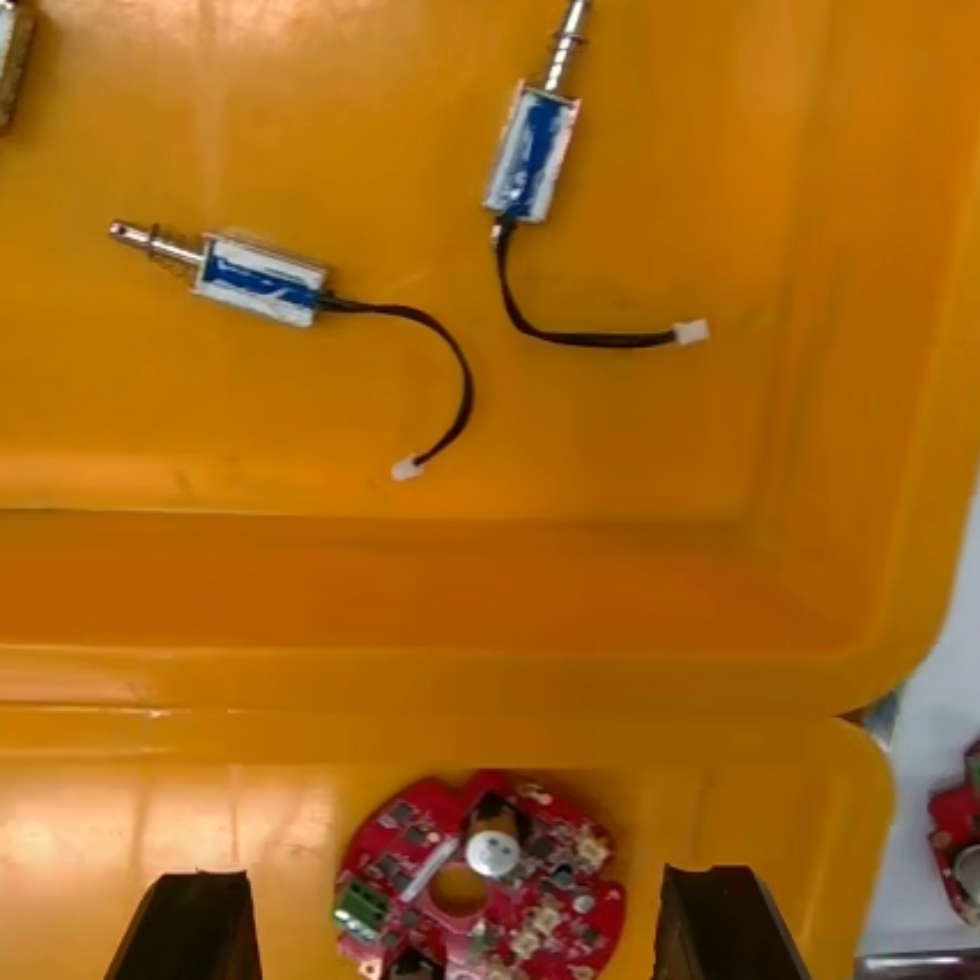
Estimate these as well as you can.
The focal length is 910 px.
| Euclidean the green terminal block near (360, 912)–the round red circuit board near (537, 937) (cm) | 5.6 |
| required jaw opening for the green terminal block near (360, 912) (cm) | 1.7 |
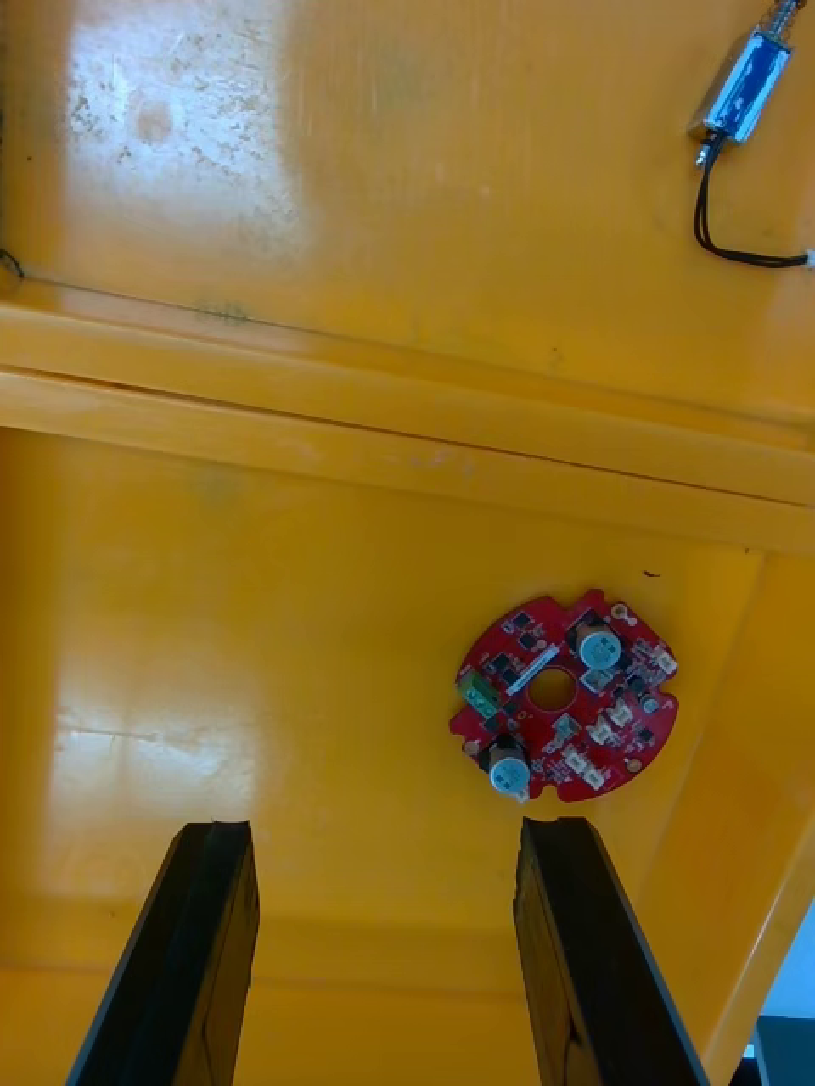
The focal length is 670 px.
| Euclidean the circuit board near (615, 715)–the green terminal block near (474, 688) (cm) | 6.2 |
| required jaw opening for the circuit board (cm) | 8.7 |
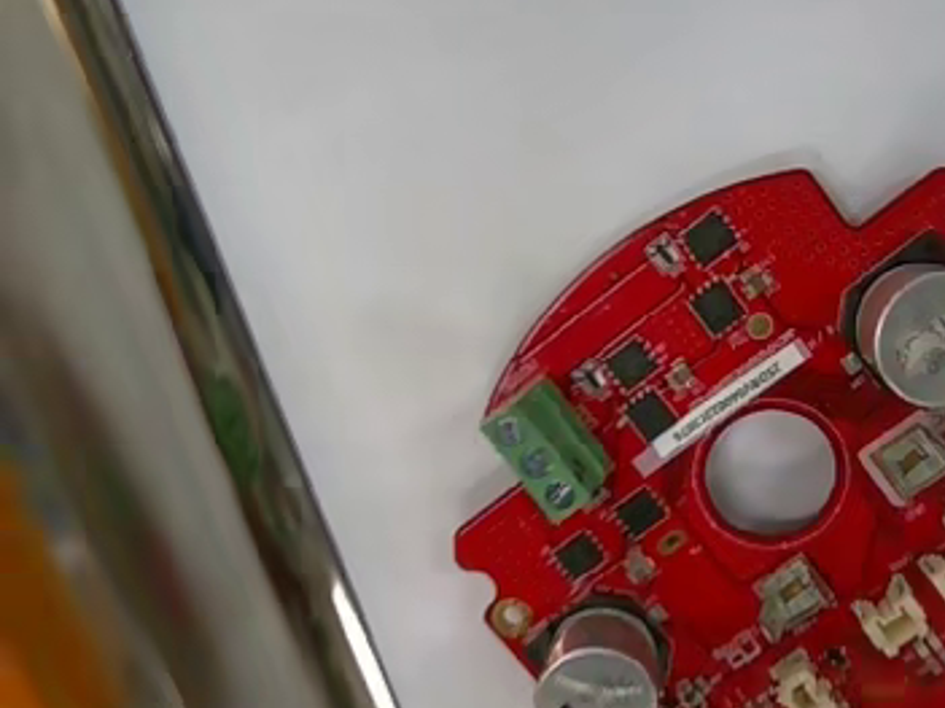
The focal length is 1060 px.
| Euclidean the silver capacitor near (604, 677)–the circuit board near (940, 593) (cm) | 4.6 |
